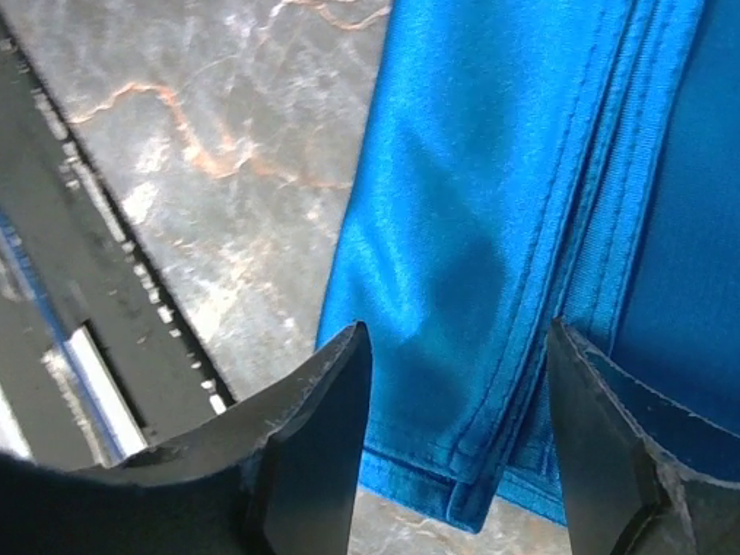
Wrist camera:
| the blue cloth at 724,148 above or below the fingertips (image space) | above |
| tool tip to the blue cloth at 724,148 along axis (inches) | 0.8 |
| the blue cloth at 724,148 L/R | right |
